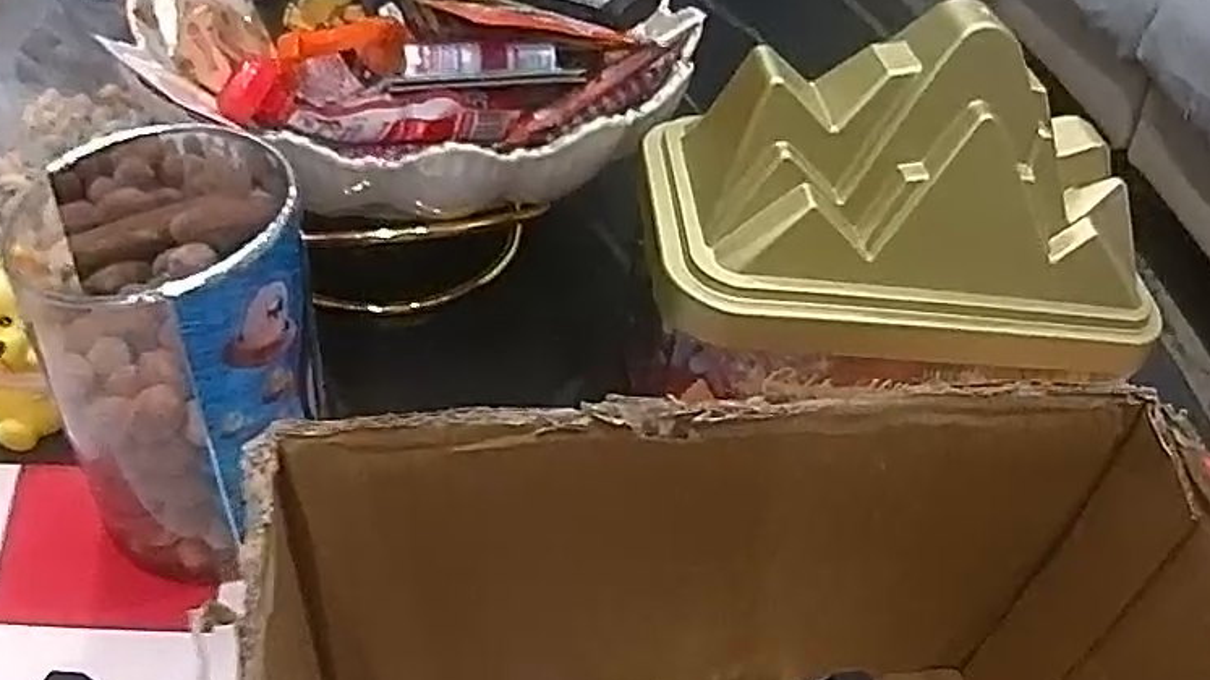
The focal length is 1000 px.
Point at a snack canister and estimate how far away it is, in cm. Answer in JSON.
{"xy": [170, 323], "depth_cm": 27.7}
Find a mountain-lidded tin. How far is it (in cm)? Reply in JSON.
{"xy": [891, 193], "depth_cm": 31.3}
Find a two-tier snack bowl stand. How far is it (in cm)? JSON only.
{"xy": [454, 47], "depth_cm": 40.7}
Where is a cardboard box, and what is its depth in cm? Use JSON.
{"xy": [729, 525], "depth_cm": 24.3}
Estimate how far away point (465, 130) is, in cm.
40.9
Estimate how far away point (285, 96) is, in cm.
41.0
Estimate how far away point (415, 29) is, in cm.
41.4
